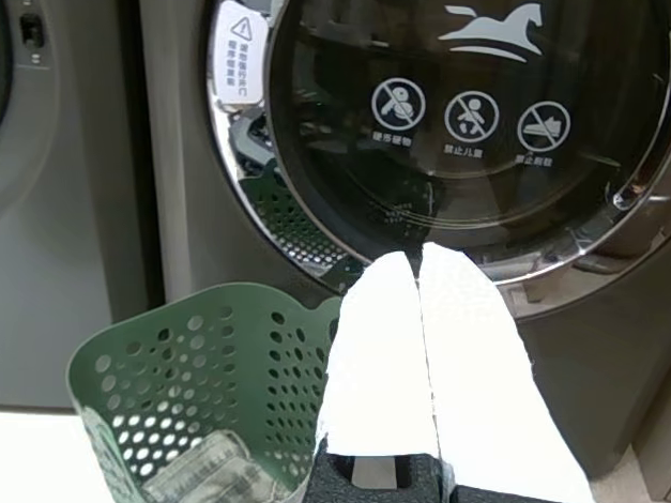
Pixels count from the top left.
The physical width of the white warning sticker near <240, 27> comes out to 2.0 inches.
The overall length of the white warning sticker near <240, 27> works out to 3.7 inches.
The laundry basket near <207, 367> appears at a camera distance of 35.6 inches.
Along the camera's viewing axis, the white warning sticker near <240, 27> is 26.3 inches out.
